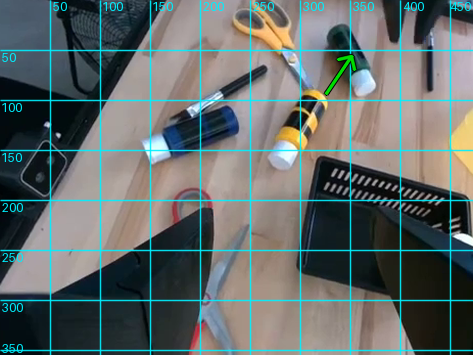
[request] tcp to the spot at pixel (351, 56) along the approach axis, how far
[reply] around 0.345 meters
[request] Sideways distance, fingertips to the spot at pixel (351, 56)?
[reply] 0.094 meters to the right
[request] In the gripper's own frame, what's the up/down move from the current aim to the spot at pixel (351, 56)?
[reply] 0.041 meters up
